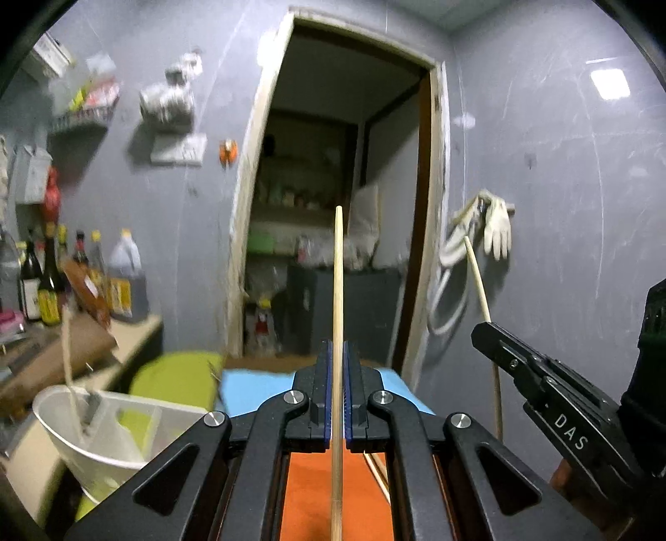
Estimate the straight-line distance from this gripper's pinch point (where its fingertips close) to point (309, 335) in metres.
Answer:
1.130

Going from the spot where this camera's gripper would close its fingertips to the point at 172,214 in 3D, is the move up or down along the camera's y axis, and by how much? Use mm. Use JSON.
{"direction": "up", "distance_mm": 226}

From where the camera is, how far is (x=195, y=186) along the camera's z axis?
61.9 cm

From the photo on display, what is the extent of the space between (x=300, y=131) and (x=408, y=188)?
3.796ft

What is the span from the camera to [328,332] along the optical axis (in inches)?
48.11

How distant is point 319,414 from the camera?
0.070 m

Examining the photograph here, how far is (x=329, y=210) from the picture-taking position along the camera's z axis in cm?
208.0

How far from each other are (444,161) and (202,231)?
92.2cm

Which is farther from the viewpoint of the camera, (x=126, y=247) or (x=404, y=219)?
(x=404, y=219)

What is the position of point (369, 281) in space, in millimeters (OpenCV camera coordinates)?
(175, 3, 1282)

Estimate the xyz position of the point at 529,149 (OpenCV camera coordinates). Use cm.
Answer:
(66.4, -44.8, 59.4)

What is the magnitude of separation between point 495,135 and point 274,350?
180.3cm

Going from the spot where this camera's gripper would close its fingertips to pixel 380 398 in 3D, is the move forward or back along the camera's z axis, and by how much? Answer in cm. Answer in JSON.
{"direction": "back", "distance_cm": 5.3}

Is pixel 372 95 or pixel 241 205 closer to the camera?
pixel 241 205

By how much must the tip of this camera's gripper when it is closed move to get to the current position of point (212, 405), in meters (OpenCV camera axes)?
(-0.178, 0.147, 0.183)

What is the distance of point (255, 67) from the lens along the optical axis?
595mm

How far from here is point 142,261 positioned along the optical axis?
59.5cm

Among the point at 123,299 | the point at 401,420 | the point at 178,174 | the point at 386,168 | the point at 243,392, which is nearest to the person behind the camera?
the point at 401,420

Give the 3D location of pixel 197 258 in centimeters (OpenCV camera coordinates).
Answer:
(-39.6, -6.6, 65.9)

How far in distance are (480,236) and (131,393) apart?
107.1cm

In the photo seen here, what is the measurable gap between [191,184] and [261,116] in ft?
0.986

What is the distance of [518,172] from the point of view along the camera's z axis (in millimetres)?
657

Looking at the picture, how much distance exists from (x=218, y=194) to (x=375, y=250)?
1199mm

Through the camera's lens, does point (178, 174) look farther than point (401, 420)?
Yes

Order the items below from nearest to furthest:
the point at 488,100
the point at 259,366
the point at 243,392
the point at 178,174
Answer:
the point at 243,392, the point at 259,366, the point at 178,174, the point at 488,100

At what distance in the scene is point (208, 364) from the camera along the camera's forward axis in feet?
1.396

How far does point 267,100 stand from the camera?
0.649m
